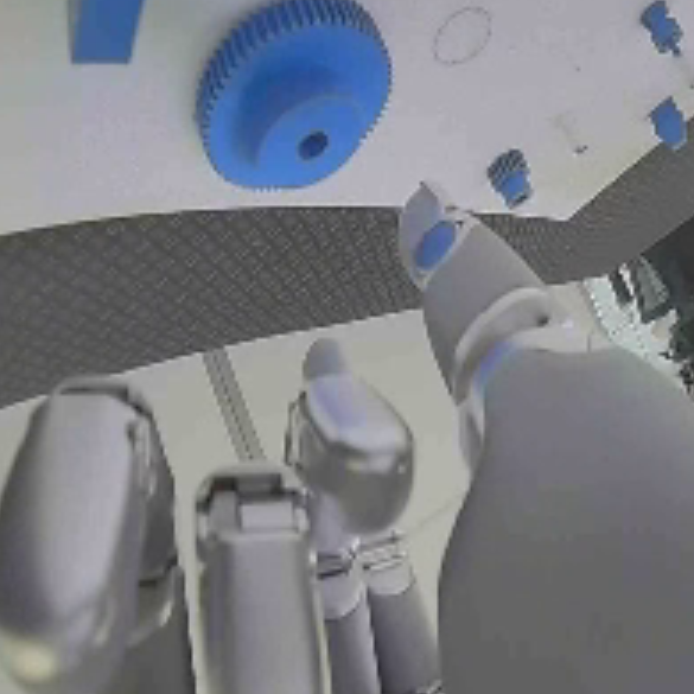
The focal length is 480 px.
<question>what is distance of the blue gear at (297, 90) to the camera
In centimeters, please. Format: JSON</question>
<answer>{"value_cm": 12.9}</answer>
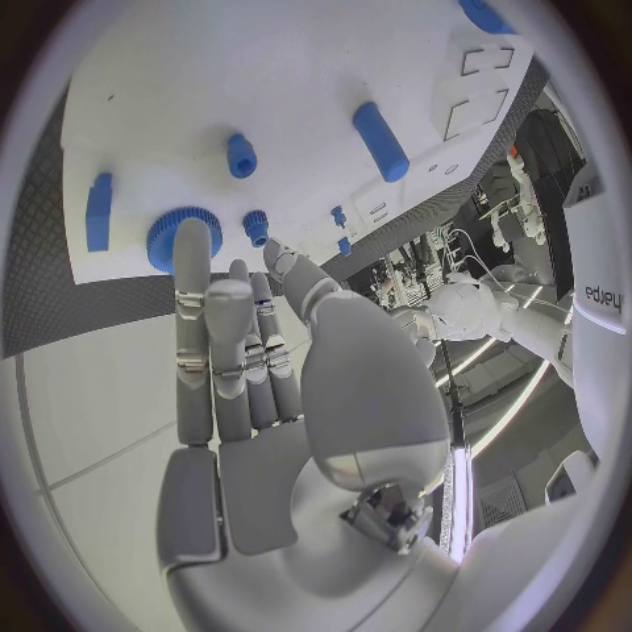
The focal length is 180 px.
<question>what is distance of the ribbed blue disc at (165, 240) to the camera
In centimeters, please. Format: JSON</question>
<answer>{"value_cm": 9.5}</answer>
